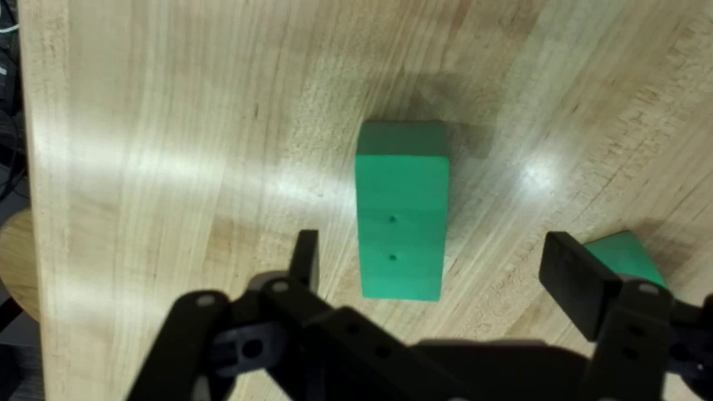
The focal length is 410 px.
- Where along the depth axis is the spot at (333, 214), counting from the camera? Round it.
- 22 cm
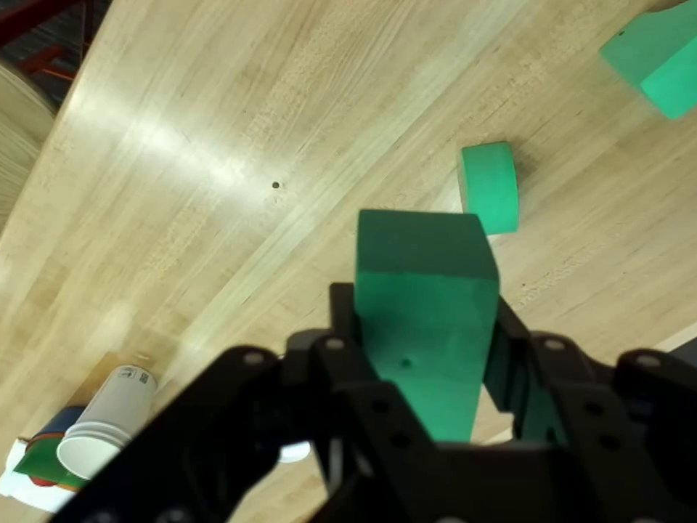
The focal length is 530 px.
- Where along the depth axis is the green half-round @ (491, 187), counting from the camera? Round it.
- 42 cm
